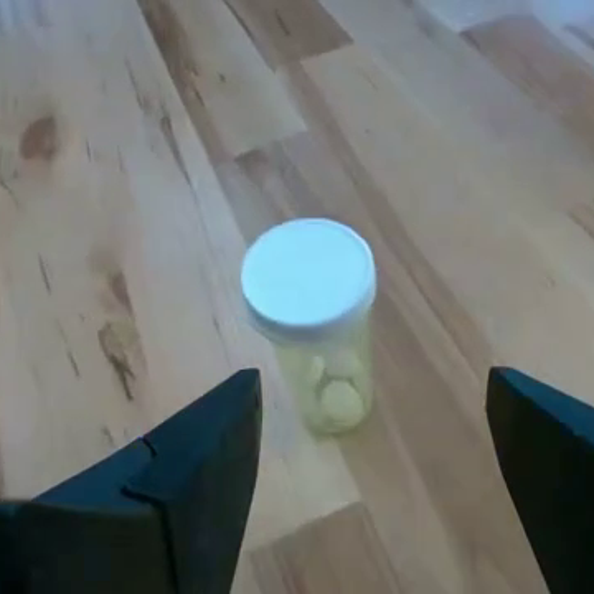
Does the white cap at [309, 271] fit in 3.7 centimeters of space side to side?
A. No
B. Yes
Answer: B.
